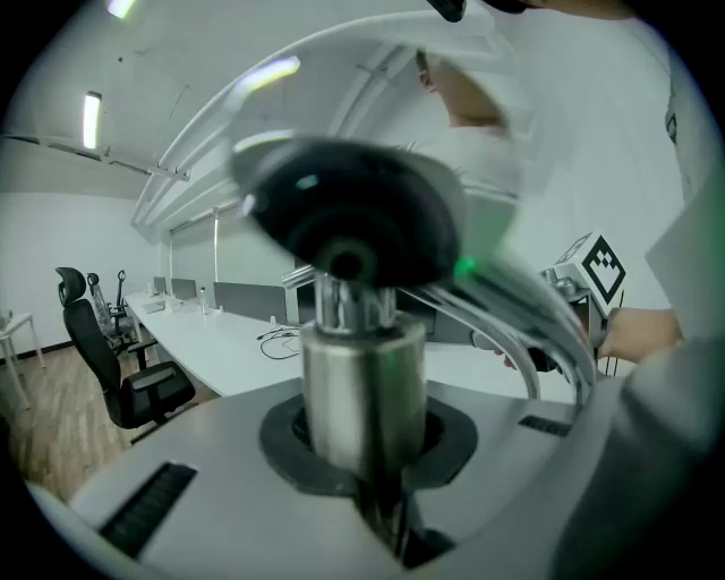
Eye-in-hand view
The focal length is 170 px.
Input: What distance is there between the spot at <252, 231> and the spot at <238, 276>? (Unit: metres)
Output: 0.48 metres
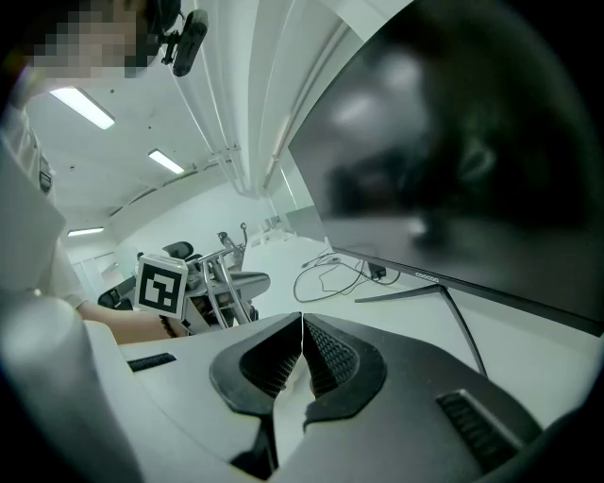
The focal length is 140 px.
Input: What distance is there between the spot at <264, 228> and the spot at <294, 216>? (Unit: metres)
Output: 2.16 metres
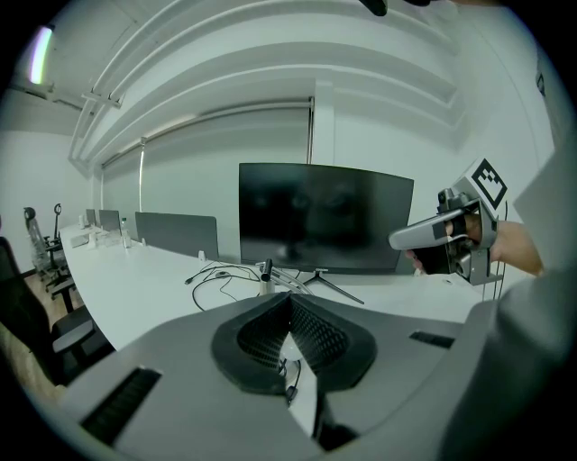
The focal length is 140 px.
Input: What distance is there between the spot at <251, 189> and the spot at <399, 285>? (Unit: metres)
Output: 0.76 metres
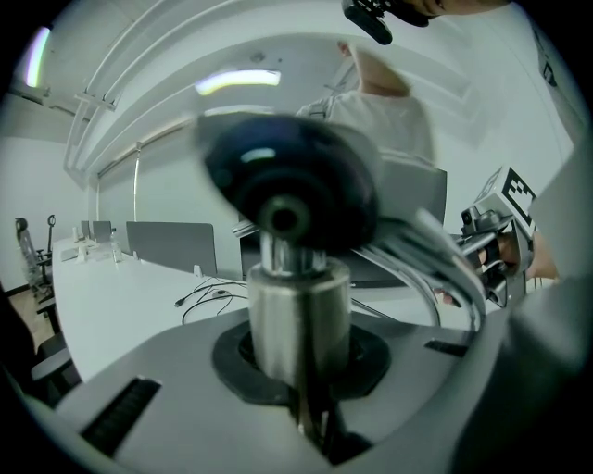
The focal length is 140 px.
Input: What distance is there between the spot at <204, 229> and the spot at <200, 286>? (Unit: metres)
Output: 0.24 metres
